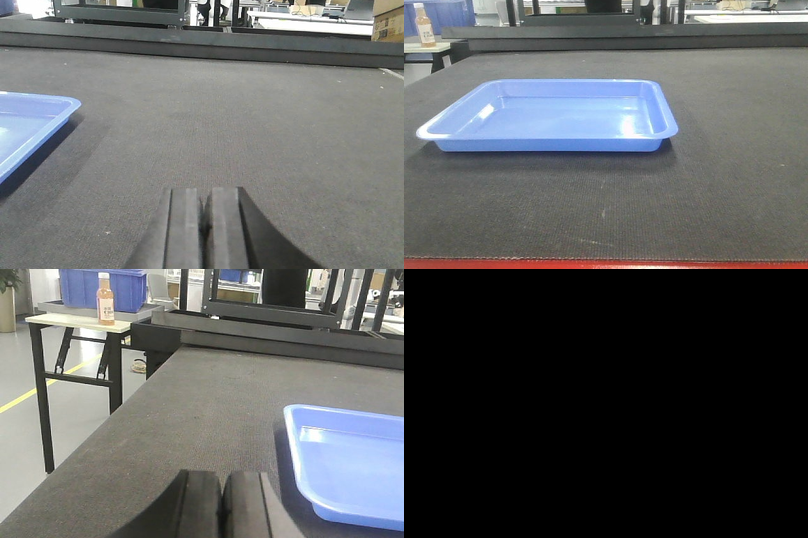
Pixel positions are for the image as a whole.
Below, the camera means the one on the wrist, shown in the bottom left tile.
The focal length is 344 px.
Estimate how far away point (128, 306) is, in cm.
142.7
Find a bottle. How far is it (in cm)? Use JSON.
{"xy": [106, 299], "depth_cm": 127.6}
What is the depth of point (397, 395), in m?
0.754
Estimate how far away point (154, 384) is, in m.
0.678
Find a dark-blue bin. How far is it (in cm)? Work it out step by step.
Pixel: (84, 287)
Edges: (61, 291), (146, 291)
Apparent size = 146 - 61 = 85 px
Actual size ~ 34.4 cm
Depth = focal length * actual size / apparent size = 344 * 34.4 / 85 = 139.2 cm
